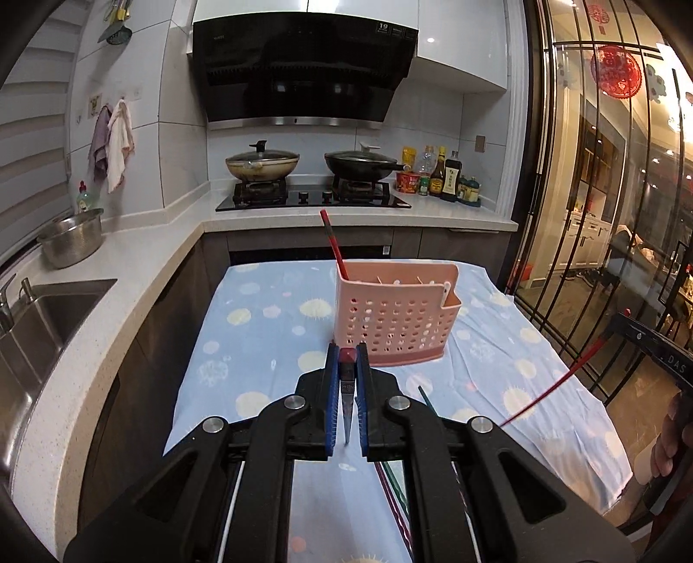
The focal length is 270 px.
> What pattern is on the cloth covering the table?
It has white and pale yellow round spots scattered over it.
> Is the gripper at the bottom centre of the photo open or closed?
The gripper is closed or nearly closed, with its jaws close together.
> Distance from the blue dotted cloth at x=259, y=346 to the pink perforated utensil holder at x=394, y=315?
22.0 cm
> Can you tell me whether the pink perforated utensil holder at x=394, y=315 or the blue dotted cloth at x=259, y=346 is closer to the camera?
the pink perforated utensil holder
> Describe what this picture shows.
A black gripper reaches over a table with a light blue cloth, a pink holder and some thin sticks in a kitchen, with a stove, pans, bottles and a sink around it.
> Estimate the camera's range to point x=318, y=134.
122.9 cm
